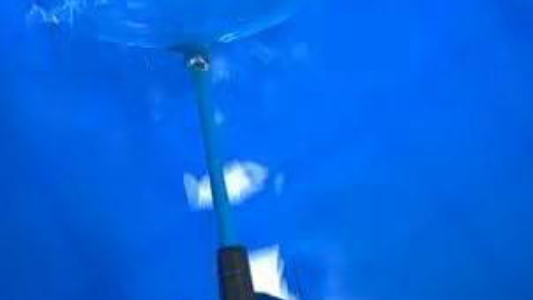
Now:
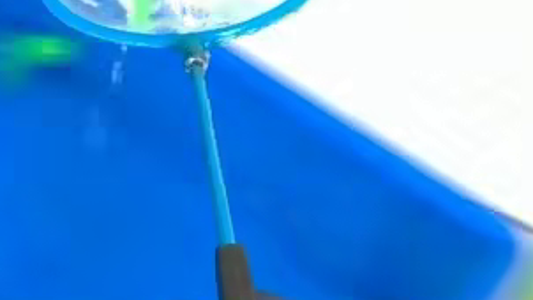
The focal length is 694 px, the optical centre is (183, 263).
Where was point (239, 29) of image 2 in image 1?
moved
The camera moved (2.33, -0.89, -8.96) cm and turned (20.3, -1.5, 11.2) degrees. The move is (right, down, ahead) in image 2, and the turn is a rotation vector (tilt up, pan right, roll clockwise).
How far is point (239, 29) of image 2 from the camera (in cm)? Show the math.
In image 1: it moved, so can't triangulate
Depth by eye ~ 16.0 cm
